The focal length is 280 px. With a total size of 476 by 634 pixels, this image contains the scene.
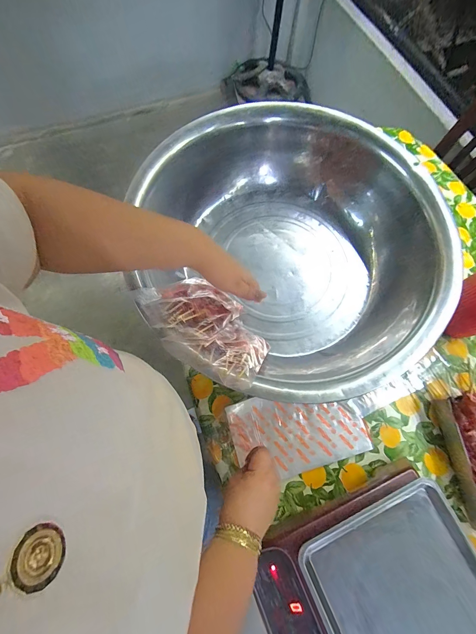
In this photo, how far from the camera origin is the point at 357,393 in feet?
1.395

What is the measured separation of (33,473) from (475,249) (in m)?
0.919

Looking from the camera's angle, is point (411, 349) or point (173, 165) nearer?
point (411, 349)

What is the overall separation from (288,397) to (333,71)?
194.4 cm

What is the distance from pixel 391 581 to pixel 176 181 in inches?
30.35

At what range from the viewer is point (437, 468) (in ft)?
1.764

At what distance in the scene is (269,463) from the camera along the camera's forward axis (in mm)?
427

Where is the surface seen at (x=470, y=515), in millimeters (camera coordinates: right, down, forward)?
(412, 353, 502)

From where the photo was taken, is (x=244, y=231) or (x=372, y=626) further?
(x=244, y=231)

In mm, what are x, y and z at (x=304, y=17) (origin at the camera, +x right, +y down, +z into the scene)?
(352, -1595, 1508)

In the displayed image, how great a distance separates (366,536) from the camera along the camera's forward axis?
1.365 feet

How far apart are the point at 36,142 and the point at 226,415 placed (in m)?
1.944

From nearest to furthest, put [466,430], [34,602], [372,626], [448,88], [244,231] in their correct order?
[34,602]
[372,626]
[466,430]
[244,231]
[448,88]

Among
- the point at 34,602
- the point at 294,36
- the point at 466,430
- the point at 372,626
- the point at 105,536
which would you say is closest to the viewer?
the point at 34,602

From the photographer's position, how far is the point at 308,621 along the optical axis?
1.340 feet

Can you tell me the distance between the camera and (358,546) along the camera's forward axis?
0.416 meters

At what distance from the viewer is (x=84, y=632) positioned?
13.4 centimetres

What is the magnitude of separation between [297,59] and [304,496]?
2232mm

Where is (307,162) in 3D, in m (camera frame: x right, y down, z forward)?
(0.163, -0.361, 0.662)

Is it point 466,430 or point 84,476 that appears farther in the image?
point 466,430

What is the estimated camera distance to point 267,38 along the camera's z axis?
5.860 feet

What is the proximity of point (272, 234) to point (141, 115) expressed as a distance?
4.970ft

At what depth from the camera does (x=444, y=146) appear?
41.66 inches
